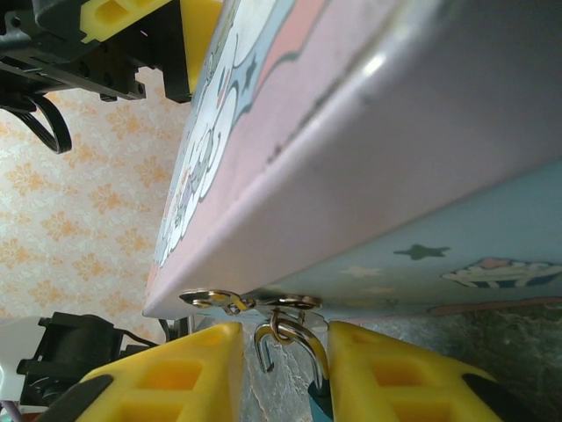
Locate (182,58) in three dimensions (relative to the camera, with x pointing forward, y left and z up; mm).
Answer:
(201, 60, 88)

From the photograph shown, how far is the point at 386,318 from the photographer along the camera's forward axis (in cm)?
11.4

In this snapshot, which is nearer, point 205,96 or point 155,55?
point 205,96

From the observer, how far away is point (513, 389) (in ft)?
0.248

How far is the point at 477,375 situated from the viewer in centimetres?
6.3

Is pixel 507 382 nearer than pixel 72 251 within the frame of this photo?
Yes

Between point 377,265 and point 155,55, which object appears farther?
point 155,55

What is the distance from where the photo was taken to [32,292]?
61.8 centimetres

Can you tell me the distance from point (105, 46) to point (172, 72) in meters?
0.049

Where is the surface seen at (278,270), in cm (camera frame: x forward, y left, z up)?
(6.4, 0.1, -1.2)

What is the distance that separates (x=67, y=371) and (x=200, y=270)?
348mm

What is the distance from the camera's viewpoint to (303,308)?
0.087 metres

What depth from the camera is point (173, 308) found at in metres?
0.111

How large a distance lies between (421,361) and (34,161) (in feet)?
2.190

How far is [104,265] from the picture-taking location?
64.7 centimetres

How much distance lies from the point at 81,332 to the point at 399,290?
1.253 ft

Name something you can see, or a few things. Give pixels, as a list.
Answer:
- padlock (318, 406)

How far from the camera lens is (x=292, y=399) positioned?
0.159m
